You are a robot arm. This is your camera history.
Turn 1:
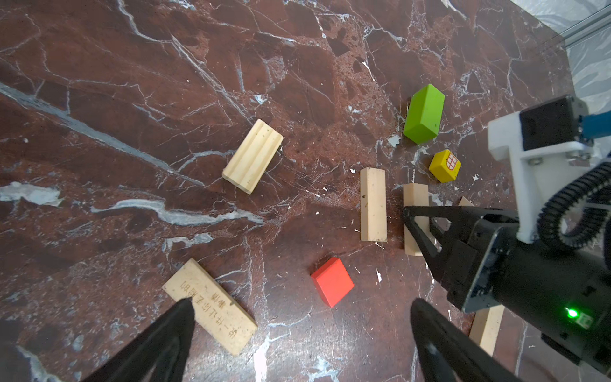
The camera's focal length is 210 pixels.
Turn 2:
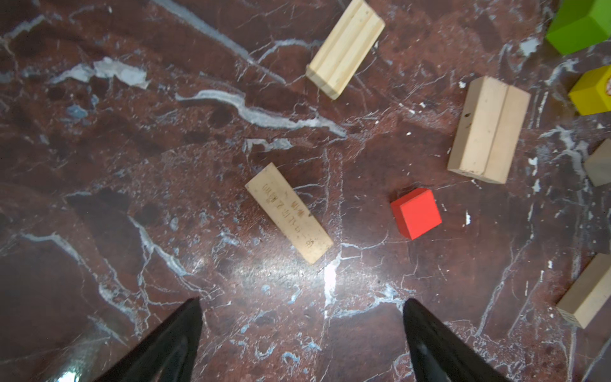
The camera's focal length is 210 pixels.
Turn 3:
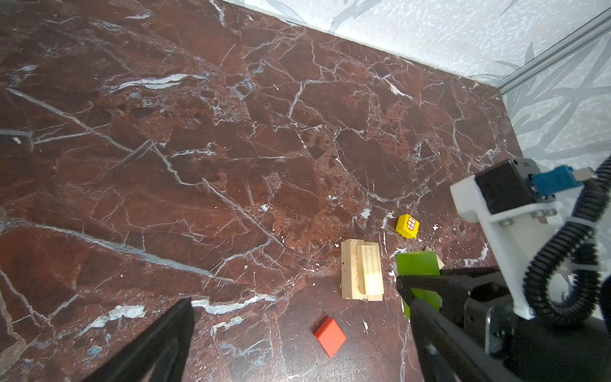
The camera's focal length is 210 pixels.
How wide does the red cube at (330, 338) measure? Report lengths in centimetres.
3.5
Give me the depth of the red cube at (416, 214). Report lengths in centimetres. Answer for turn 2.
17.5
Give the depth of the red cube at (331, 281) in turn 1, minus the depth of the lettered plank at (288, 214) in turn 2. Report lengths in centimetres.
4.4
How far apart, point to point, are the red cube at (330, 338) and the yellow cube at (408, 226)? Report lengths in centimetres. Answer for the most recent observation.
21.0
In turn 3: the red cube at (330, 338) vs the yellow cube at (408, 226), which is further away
yellow cube
